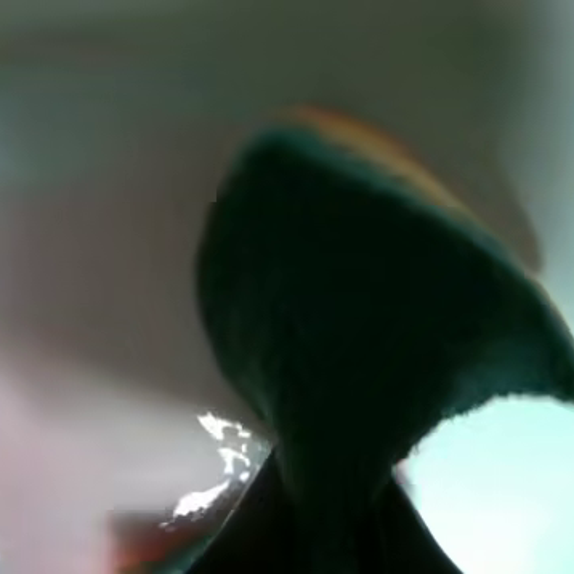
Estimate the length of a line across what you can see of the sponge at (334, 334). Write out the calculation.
Real size: about 5.1 cm
Opposite edges: (243, 396), (486, 232)
Size in the image = sqrt((486 - 243)^2 + (396 - 232)^2) = 293 px
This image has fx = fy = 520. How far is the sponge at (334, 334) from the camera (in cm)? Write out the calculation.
Depth = focal length * real size / size in the image = 520 * 5.1 / 293 = 9.1 cm
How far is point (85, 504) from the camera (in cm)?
10.0
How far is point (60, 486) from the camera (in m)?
0.098
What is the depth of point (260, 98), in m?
0.078
